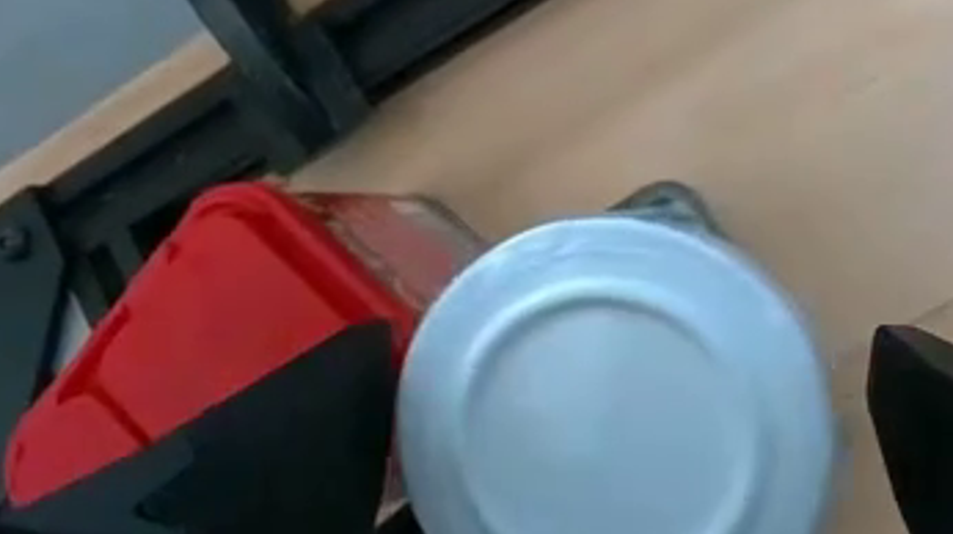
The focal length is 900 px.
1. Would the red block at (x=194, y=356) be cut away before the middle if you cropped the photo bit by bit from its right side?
no
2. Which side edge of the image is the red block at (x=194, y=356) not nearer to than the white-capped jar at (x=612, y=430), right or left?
right
